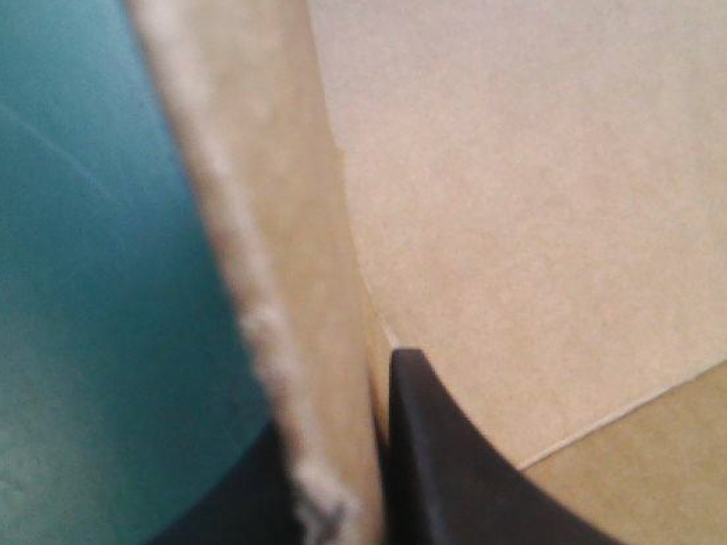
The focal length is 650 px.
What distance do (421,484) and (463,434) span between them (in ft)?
0.042

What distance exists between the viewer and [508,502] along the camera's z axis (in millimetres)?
72

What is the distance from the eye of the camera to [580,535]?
0.065 m

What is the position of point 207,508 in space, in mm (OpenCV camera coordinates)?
(-17, 25, 72)

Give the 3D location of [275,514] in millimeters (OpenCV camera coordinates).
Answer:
(-9, 25, 71)

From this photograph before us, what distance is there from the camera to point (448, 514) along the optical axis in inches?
2.76

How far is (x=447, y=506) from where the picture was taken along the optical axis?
7.2 cm

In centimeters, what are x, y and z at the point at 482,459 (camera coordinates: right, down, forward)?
(1.5, 2.3, 8.2)

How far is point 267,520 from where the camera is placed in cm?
6.9

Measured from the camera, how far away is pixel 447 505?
7.2 cm

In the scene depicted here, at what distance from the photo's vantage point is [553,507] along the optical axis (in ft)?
0.233

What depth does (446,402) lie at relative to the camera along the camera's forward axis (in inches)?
3.81

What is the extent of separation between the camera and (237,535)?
0.066m
